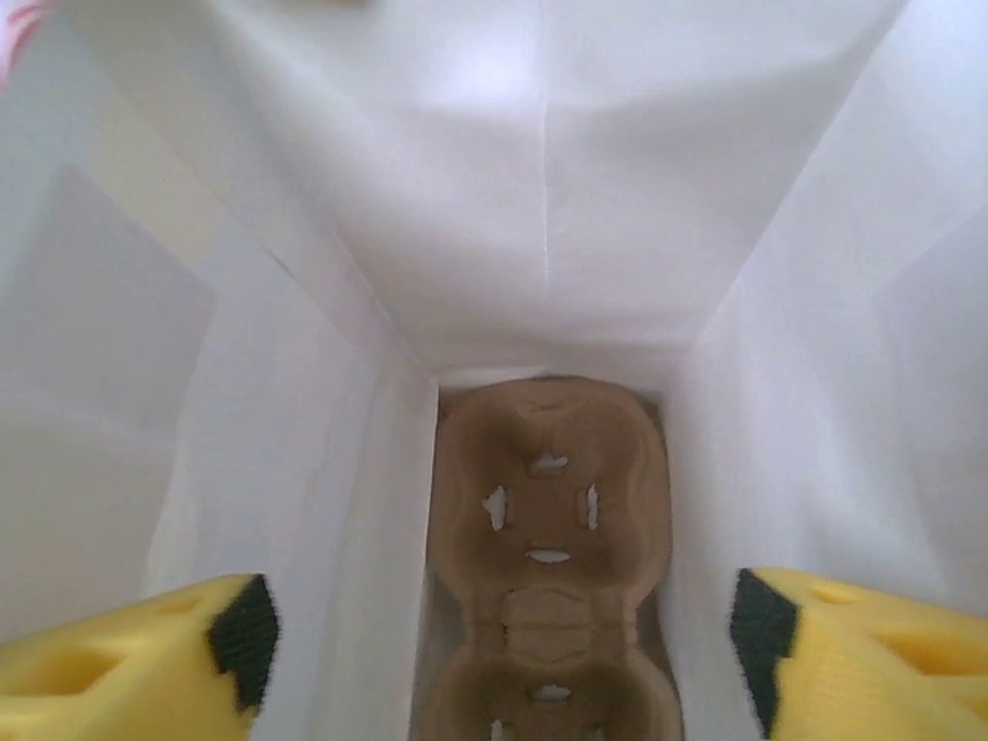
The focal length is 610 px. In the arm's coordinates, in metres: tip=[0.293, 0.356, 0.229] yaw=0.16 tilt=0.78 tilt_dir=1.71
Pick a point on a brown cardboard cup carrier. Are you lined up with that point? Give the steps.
Brown cardboard cup carrier: at (548, 525)
Where the gripper would land, going straight down: (494, 591)
Offset right in the picture ≈ 0.026 m
Offset up in the picture ≈ 0.029 m
Picture right, in the arm's axes = (cos(yaw), sin(yaw)) = (cos(0.16), sin(0.16)) = (0.987, 0.159)
Picture up, in the arm's axes = (-sin(yaw), cos(yaw)) = (-0.159, 0.987)
Move = offset right · picture right + offset up · picture up = 0.026 · (0.987, 0.159) + 0.029 · (-0.159, 0.987) = (0.021, 0.033) m
Target = tip + move = (0.293, 0.356) + (0.021, 0.033) = (0.314, 0.389) m
Distance to move = √(0.021² + 0.033²) = 0.039 m
Lined up (within 0.02 m)? 0.039 ≥ 0.02, so no
